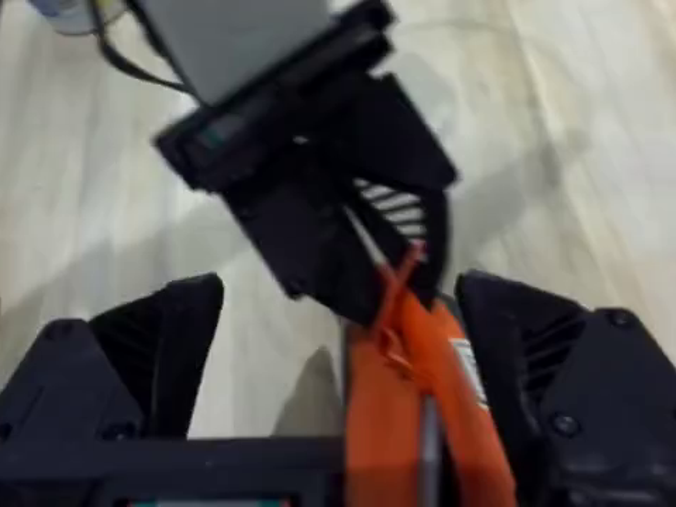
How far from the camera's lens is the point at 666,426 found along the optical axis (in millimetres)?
106

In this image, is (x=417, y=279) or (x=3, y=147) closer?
(x=417, y=279)

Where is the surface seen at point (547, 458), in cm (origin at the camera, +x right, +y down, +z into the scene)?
(4.2, 4.1, 10.4)

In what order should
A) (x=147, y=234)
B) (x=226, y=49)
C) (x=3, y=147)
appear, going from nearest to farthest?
(x=226, y=49) < (x=147, y=234) < (x=3, y=147)

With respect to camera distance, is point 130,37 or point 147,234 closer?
point 147,234

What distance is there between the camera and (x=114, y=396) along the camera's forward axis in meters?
0.12

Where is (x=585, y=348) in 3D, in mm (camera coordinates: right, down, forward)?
(61, 23, 128)

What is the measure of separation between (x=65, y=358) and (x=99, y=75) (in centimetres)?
42.2

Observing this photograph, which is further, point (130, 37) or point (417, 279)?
point (130, 37)

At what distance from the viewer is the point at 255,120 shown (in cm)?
17.7

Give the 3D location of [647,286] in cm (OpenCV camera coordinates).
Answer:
(17.3, 1.9, 29.0)

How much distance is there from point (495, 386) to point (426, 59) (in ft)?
1.03

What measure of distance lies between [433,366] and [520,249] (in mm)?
136

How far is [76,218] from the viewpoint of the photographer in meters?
0.42

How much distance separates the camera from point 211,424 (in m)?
0.32

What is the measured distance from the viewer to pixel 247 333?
340mm

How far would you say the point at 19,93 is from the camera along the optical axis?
494 mm

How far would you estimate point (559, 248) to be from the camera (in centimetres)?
31.0

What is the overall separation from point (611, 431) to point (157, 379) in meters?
0.11

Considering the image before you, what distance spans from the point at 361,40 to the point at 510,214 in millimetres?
188

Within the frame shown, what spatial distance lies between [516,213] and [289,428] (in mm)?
193

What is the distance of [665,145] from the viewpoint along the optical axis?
31.7cm

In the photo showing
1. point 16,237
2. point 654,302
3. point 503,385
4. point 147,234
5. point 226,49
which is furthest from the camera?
point 16,237
